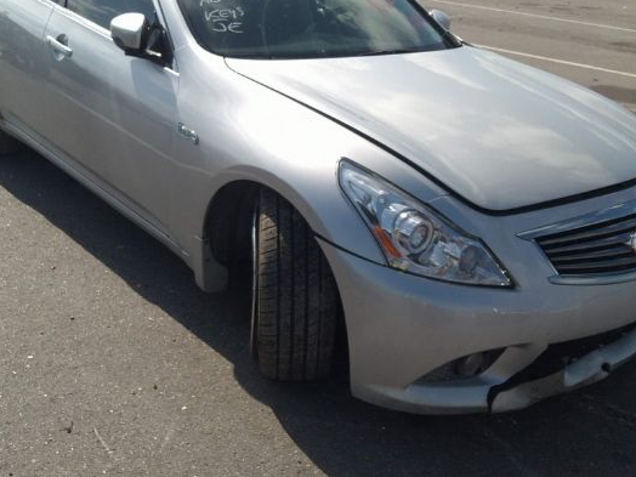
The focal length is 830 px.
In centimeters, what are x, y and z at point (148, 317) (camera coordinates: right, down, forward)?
(-75, 35, 369)

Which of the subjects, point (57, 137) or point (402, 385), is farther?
point (57, 137)

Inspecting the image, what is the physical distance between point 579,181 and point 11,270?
2708 mm

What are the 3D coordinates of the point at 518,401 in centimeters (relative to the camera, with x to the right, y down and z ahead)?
(67, 54, 274)

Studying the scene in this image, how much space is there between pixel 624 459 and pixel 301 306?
125cm

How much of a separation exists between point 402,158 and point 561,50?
352 inches

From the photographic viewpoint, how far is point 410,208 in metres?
2.68

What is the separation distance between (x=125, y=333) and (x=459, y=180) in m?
1.64

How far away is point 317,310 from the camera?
289 centimetres

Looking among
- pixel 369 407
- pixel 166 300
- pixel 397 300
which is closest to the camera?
pixel 397 300

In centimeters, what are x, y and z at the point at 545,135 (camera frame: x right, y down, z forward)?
(87, -40, 315)

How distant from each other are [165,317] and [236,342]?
0.39m

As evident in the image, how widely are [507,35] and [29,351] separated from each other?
9.99 m

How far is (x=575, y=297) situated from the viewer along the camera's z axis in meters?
2.67

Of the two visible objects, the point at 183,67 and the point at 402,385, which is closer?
the point at 402,385

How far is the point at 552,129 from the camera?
3.23m

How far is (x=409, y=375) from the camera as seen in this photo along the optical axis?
8.87 ft

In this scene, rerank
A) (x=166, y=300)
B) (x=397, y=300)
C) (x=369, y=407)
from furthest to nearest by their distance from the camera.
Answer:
(x=166, y=300)
(x=369, y=407)
(x=397, y=300)

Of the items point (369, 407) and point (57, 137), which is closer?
point (369, 407)

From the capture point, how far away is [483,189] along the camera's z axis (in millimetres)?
2741

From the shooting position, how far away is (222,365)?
11.0ft

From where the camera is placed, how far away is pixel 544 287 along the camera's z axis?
104 inches

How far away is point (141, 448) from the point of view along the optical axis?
113 inches
